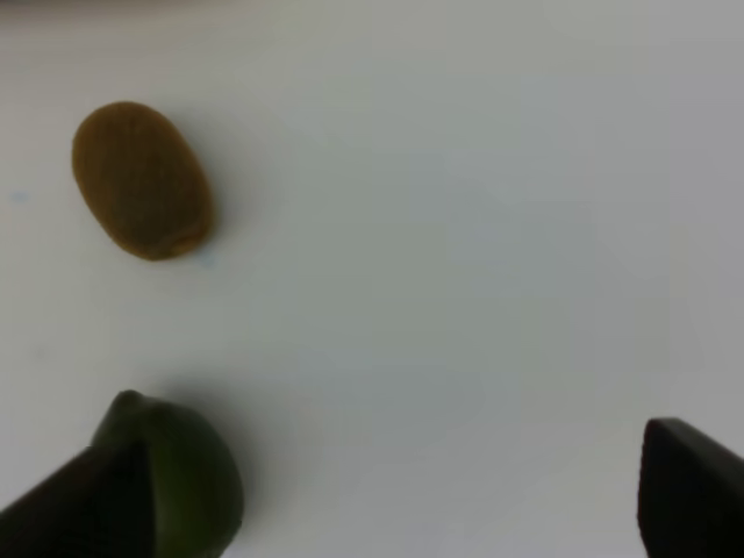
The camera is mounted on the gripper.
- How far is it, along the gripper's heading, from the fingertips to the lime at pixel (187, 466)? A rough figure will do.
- 0.13 meters
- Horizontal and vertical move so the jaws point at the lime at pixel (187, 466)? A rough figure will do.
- 0.07 meters left and 0.10 meters down
